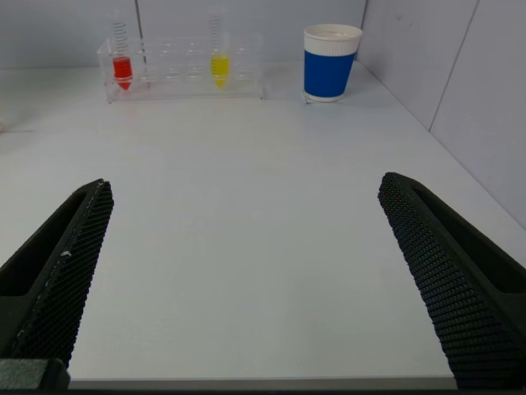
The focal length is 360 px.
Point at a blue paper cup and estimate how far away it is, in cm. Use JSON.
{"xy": [331, 40], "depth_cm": 45.7}
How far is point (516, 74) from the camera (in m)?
0.31
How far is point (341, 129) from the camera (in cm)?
45.9
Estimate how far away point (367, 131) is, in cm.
45.2
